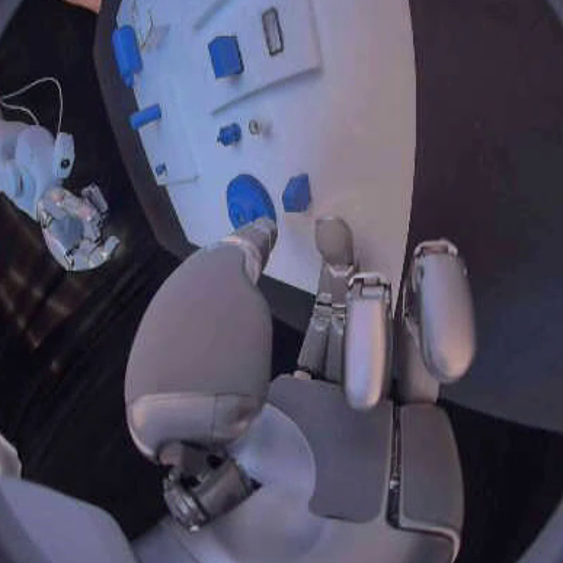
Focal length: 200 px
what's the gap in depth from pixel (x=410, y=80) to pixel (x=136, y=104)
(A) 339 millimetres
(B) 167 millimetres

(B)

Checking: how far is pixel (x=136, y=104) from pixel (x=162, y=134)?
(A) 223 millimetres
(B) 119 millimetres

(B)

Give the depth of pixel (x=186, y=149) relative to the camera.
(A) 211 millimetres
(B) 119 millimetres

(A)

